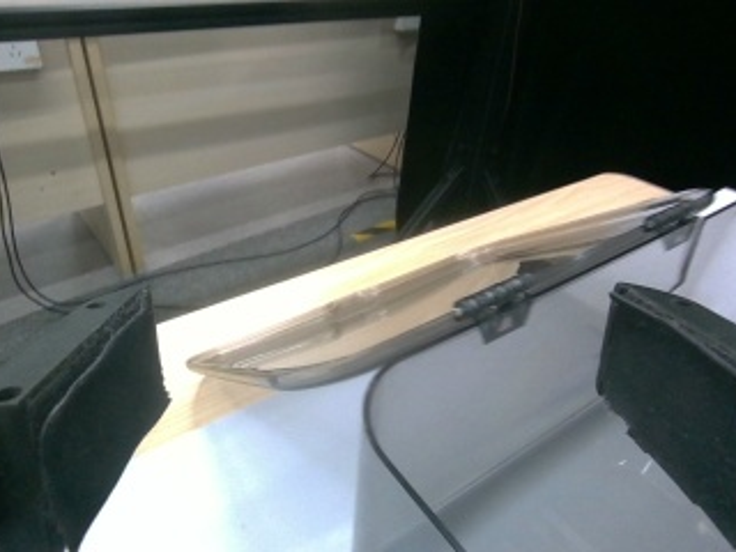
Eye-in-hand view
How much distance separates the camera from the point at column 215, row 192?
Answer:
I'd say 179.8 centimetres.
The point at column 58, row 109 further away than the point at column 539, row 334? Write 1 for yes and 0 for no.
Answer:
1
If I'm looking through this camera, how far away is the point at column 316, row 426?
Answer:
Close to 22.2 centimetres.
please estimate depth for the point at column 215, row 125
Answer:
Close to 130.9 centimetres.
How far from the point at column 215, row 125 is the point at column 477, row 371?
Answer:
approx 130.2 centimetres
From where the camera is, is the point at column 300, row 307 the more distant one compared to the point at column 477, row 371? Write 1 for yes and 0 for no.
Answer:
1
